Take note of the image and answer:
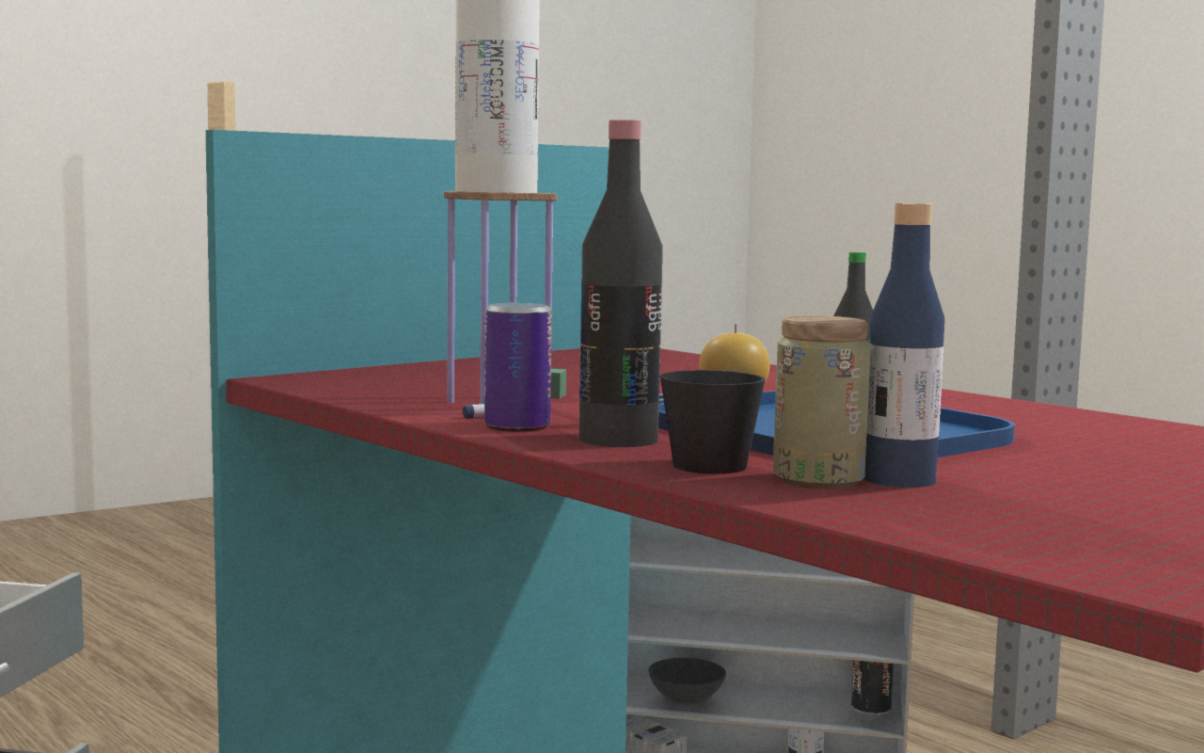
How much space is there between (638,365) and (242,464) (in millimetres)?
648

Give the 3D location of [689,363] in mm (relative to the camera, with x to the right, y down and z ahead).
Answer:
(121, -18, 1873)

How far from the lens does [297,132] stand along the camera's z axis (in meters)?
4.78

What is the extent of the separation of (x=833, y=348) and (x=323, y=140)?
2.828 ft

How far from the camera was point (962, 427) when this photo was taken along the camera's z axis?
1385mm

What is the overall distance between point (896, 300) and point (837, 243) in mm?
4531

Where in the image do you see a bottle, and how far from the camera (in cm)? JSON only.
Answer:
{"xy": [621, 307], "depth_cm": 124.5}

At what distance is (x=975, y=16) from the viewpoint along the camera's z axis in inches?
192.80

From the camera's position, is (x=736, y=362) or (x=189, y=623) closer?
(x=736, y=362)

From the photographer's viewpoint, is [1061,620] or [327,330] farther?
[327,330]

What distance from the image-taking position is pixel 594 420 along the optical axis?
126.8 centimetres

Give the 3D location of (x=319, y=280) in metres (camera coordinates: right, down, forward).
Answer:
(-0.358, -0.122, 1.719)

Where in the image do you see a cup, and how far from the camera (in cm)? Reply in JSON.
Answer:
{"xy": [711, 418], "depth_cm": 113.7}

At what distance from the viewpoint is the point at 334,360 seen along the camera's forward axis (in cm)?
174.8

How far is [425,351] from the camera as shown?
1842 mm

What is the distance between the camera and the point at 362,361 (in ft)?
5.83

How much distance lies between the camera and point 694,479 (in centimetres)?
113.0

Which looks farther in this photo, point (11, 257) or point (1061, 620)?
point (11, 257)

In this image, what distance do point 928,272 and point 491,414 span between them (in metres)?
0.46
